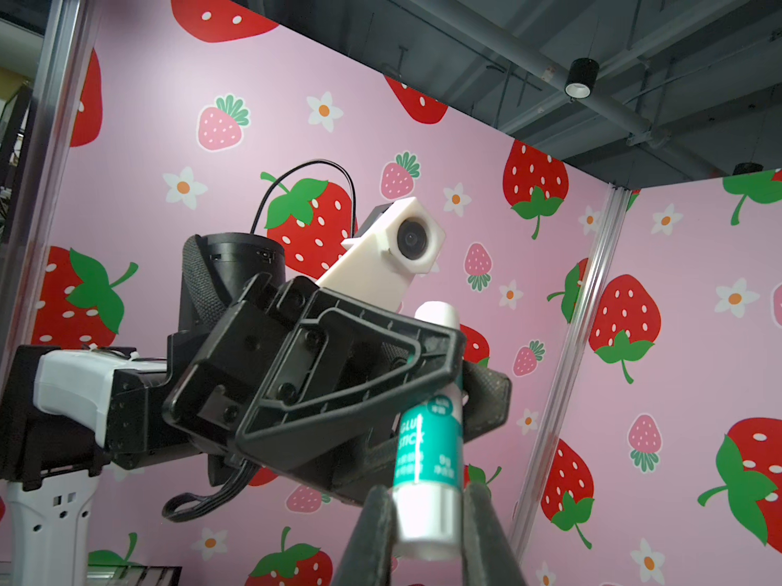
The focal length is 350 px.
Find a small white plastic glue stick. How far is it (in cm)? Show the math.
Position in the image: (428, 454)
Endpoints: (395, 468), (462, 468)
Size in pixels = 462 − 395 = 67 px
Real size ≈ 1.8 cm
Distance from the camera = focal length × real size ÷ size in pixels = 350 × 1.8 ÷ 67 = 9.4 cm
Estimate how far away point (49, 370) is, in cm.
31.7
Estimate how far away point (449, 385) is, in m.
0.112
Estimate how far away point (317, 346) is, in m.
0.146
